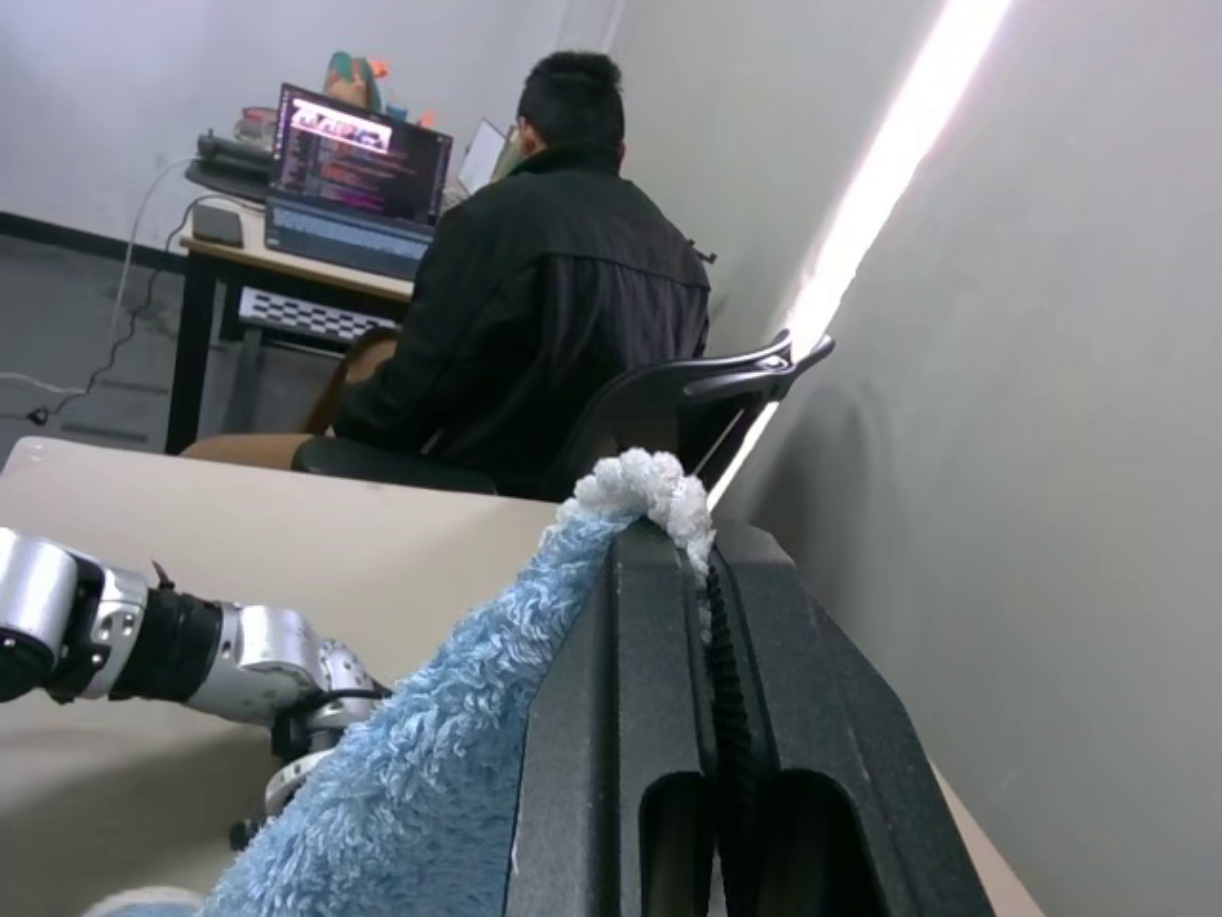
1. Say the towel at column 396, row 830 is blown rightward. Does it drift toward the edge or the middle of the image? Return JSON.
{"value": "the middle"}
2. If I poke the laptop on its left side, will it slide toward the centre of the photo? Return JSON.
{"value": "yes"}
